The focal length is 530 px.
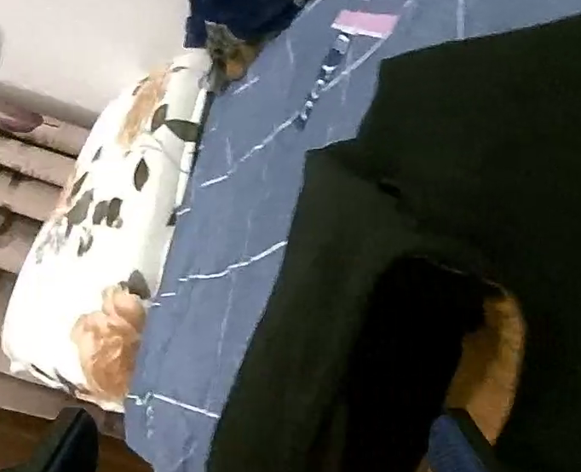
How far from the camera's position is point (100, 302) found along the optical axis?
29.41 inches

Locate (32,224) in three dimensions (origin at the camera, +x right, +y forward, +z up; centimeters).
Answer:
(-58.4, 109.1, 3.3)

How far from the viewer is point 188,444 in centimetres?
40.5

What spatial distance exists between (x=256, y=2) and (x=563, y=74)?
449 millimetres

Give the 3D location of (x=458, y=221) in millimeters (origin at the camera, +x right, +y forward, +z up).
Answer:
(60, 180, 6)

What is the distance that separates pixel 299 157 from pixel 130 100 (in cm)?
66.2

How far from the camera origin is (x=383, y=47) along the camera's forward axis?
0.314 meters

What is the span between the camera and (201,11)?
0.616m

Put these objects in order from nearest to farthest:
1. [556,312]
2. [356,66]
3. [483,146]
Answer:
[556,312] → [483,146] → [356,66]

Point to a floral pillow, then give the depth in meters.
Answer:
(112, 250), 0.768 meters

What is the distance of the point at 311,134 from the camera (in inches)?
15.25

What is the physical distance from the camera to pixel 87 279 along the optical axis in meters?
0.780

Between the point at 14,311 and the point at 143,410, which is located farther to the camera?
the point at 14,311

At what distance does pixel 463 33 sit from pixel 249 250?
0.818 feet

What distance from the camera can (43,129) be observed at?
1131mm

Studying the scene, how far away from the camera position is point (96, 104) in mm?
1166

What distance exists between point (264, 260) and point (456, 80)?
22.1cm

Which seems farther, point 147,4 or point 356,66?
point 147,4
